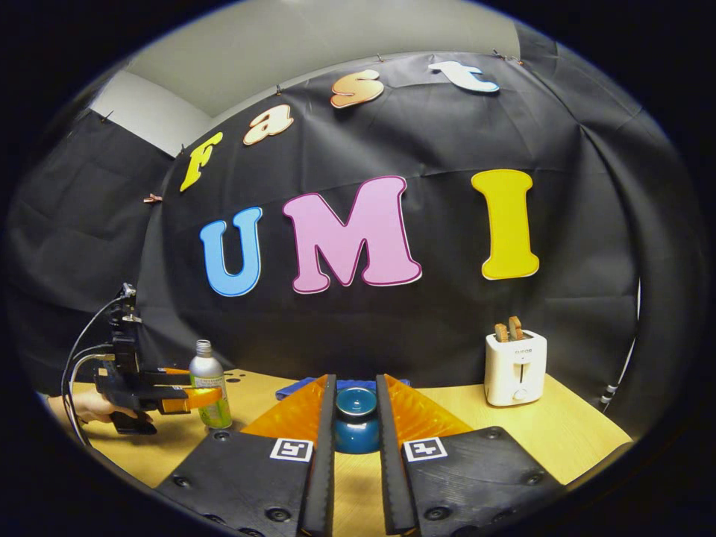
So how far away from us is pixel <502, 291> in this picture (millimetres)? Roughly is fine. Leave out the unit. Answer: 509
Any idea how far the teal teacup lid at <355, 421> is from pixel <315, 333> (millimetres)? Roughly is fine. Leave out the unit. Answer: 633
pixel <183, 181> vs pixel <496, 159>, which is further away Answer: pixel <183, 181>
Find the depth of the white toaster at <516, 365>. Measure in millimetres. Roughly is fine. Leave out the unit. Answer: 352
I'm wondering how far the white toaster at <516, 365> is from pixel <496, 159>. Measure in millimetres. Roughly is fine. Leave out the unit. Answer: 561
